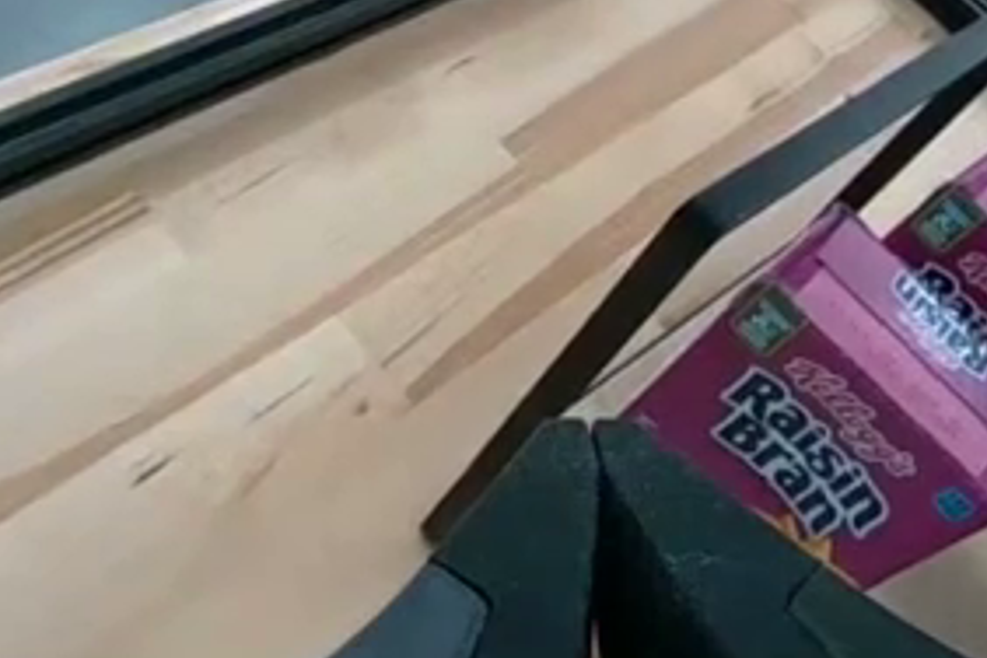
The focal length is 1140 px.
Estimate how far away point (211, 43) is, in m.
0.439
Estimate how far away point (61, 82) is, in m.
0.401
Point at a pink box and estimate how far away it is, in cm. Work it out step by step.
Location: (859, 414)
Opposite edges: (732, 306), (976, 526)
Size in the image = √((976 − 732)² + (526 − 306)²) = 329 px
Real size ≈ 7.3 cm
Depth = focal length × real size ÷ size in the image = 1140 × 7.3 ÷ 329 = 25.3 cm
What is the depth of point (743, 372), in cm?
27.5
